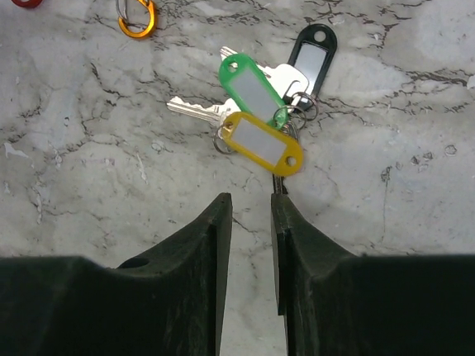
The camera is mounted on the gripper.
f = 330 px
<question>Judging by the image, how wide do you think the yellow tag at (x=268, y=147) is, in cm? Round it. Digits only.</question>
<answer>2</answer>
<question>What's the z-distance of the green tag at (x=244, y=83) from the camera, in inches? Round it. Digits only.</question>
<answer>7</answer>
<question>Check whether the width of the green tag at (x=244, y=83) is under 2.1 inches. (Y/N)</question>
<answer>Y</answer>
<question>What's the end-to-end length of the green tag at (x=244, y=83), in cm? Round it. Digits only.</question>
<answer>5</answer>
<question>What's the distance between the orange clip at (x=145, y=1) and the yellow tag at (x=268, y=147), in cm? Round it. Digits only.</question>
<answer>11</answer>
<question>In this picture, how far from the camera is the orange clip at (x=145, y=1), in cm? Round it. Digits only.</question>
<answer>18</answer>
